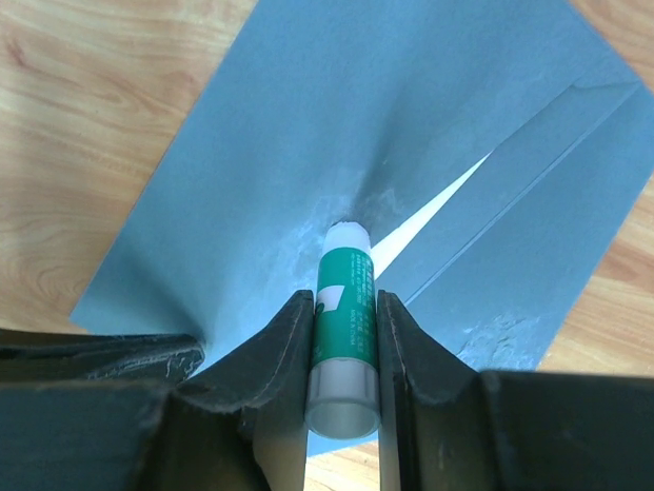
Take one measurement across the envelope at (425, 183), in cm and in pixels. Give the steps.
Real size ~ 18.0 cm
Endpoints: (149, 182), (644, 184)
Size in the image = sqrt((644 - 149)**2 + (184 - 182)**2) = 495 px
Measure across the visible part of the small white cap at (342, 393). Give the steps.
Real size ~ 1.9 cm
Endpoints: (342, 358), (342, 438)
Size in the image = 438 - 358 = 80 px
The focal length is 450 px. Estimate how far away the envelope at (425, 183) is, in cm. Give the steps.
Distance = focal length * real size / size in the image = 450 * 18.0 / 495 = 16.4 cm
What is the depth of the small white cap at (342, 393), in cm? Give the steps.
Distance = focal length * real size / size in the image = 450 * 1.9 / 80 = 10.7 cm
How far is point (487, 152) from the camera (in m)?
0.157
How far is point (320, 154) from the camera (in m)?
0.162
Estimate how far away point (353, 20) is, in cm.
14.3
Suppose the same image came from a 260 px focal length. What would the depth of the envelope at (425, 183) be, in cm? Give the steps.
Distance = focal length * real size / size in the image = 260 * 18.0 / 495 = 9.5 cm
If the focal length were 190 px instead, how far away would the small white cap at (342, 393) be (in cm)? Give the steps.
Distance = focal length * real size / size in the image = 190 * 1.9 / 80 = 4.5 cm
